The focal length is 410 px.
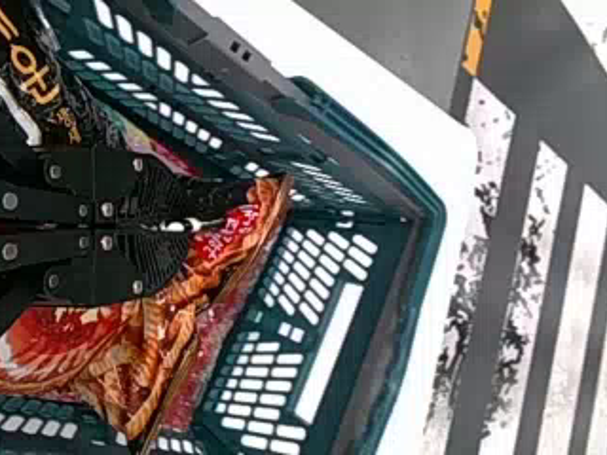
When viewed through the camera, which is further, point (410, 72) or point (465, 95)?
point (465, 95)

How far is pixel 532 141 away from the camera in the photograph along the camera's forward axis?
2.191 meters

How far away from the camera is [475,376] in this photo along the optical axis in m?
2.007

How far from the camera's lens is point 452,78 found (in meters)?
1.684

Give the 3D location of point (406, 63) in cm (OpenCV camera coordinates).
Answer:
(38.3, -60.7, 150.1)

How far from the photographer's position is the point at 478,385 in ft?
6.654

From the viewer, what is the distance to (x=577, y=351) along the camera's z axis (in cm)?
280.3

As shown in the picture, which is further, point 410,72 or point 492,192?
point 492,192

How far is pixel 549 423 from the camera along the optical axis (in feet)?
8.487

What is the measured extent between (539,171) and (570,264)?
2.550ft

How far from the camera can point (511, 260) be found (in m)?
2.136

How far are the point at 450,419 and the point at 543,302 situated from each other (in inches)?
40.06

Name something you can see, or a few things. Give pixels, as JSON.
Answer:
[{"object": "crate wall", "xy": [389, 378]}]

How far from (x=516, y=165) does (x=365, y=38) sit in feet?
3.968

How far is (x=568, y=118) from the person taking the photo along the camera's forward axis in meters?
2.457

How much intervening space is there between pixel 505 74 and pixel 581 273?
159.8 centimetres

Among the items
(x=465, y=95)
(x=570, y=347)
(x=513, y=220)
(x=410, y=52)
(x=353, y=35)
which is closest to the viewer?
(x=353, y=35)

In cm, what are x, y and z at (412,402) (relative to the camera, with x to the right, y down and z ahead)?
(13.2, 21.3, 49.3)
